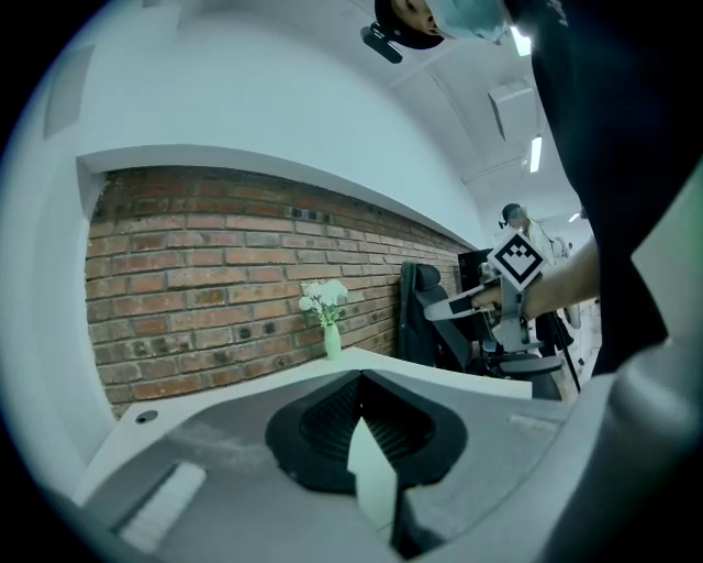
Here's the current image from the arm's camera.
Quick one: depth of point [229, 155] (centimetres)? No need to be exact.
Roughly 33 cm.
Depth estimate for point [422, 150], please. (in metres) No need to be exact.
It's 1.24 m away.
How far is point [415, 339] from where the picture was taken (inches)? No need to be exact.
Looks like 30 in.
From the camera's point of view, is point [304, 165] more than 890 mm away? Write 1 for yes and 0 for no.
0
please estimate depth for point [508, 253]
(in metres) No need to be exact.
Point [508, 253] sits about 0.17 m away.
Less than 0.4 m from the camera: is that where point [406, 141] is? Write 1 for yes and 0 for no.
0
